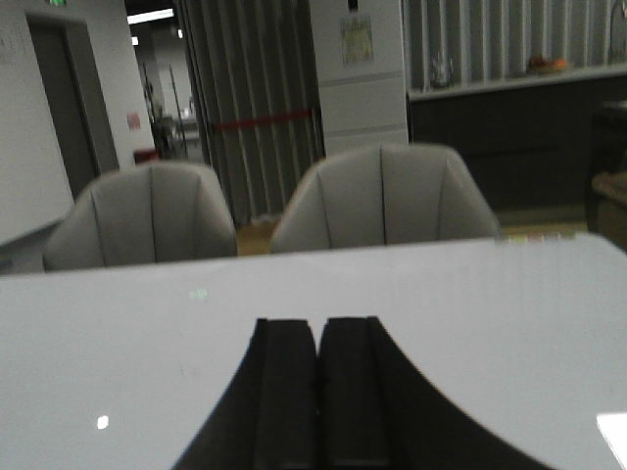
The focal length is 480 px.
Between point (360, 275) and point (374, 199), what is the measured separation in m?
0.309

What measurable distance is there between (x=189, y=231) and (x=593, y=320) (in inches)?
35.62

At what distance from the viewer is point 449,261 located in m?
0.813

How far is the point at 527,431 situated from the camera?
41.8 cm

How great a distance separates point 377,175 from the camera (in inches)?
42.14

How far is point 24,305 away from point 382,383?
0.924 m

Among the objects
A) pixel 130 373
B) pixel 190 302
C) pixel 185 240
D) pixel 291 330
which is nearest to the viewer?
pixel 291 330

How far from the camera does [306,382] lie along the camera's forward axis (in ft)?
0.296

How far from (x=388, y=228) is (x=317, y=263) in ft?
0.821

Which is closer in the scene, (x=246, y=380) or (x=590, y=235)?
(x=246, y=380)

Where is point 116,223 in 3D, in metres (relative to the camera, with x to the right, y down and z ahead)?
(-0.495, 0.000, 1.237)

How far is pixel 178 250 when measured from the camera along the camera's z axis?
4.032 ft

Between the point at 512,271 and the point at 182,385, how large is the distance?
1.662ft

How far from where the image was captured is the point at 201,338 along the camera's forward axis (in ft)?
2.127

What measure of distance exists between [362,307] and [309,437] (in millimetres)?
616

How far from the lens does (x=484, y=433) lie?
7.5 cm

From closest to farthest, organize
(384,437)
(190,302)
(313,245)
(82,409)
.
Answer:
(384,437) → (82,409) → (190,302) → (313,245)

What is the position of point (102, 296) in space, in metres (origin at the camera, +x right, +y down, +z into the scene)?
(-0.362, 0.126, 0.845)

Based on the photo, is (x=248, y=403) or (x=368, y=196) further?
(x=368, y=196)

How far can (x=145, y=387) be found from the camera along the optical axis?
55.0cm

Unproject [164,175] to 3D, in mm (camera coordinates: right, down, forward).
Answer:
(-376, -124, 1245)

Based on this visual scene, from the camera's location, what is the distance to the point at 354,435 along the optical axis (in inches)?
3.13

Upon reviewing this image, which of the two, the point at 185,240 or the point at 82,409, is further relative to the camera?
the point at 185,240
